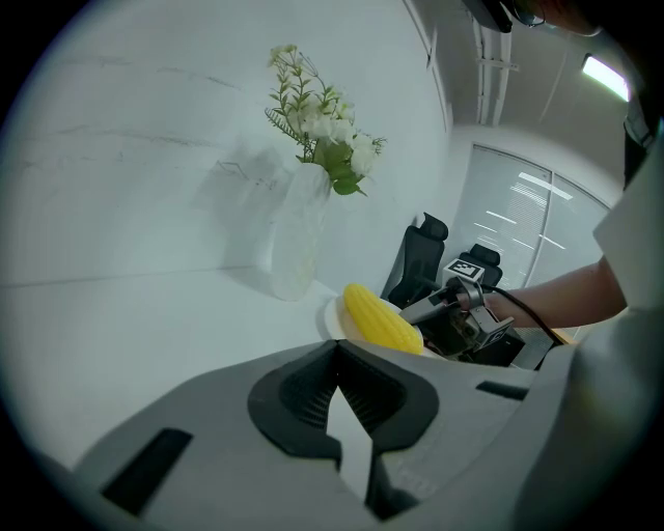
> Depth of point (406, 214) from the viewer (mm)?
The camera is 968 mm from point (406, 214).
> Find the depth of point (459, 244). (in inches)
Approximately 67.6 in.
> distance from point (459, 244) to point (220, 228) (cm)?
Close to 237.8 cm.
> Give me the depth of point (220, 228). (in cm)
The camera is 24.3 cm from point (220, 228).
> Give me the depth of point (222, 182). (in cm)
I'd say 21.4 cm.
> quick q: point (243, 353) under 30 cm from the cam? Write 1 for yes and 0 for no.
1
